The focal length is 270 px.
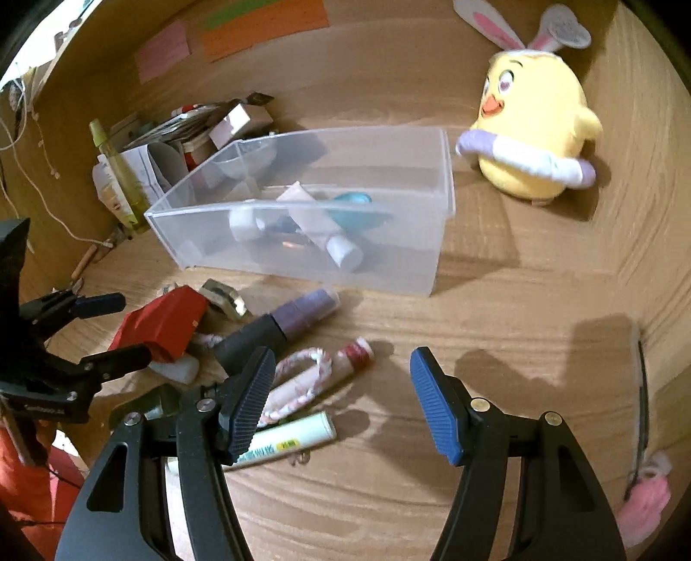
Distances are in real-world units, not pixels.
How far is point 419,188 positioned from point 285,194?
149mm

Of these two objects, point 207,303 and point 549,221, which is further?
point 549,221

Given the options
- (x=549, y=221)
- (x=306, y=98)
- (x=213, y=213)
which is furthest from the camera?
(x=306, y=98)

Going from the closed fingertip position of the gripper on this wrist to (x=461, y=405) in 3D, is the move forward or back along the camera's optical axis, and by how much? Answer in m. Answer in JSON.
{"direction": "back", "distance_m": 0.057}

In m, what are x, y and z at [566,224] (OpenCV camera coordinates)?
(0.247, -0.068, 0.207)

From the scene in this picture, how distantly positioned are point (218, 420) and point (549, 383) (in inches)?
6.99

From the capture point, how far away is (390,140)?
243mm

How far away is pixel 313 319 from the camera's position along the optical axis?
171mm

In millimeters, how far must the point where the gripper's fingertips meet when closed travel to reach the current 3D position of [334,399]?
33

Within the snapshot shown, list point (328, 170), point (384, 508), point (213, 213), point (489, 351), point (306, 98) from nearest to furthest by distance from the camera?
point (384, 508) < point (489, 351) < point (213, 213) < point (328, 170) < point (306, 98)

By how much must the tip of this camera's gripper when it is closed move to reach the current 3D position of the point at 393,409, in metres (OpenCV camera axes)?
(0.028, 0.032, 0.006)

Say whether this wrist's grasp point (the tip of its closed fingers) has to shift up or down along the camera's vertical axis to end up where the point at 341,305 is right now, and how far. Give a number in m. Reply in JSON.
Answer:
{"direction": "up", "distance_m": 0.023}

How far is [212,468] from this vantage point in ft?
0.157

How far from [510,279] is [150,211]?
0.321m

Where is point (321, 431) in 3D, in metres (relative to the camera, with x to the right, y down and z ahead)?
(-0.009, 0.072, 0.117)

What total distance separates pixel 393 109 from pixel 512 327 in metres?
0.326

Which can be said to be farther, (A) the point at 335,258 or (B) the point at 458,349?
(A) the point at 335,258

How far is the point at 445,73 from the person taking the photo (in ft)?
0.821

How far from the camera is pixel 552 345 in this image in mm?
136

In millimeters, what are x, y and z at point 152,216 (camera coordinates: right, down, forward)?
(-174, -64, 196)

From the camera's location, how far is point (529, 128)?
0.529ft

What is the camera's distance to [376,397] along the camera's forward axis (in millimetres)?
142

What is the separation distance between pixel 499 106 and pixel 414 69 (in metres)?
0.150

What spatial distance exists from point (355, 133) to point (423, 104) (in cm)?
14.6

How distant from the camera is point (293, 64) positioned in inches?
11.15

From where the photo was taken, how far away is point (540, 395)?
0.118 metres

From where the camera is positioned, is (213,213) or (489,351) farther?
(213,213)
